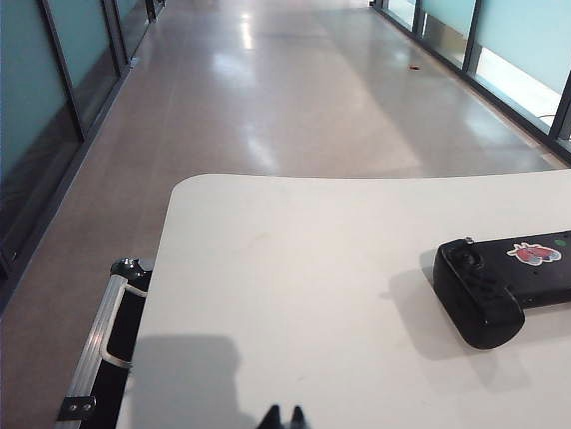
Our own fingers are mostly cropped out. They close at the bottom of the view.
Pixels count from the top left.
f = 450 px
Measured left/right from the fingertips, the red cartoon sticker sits 205 millimeters to the right.
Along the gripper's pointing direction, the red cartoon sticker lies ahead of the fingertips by 315 millimeters.
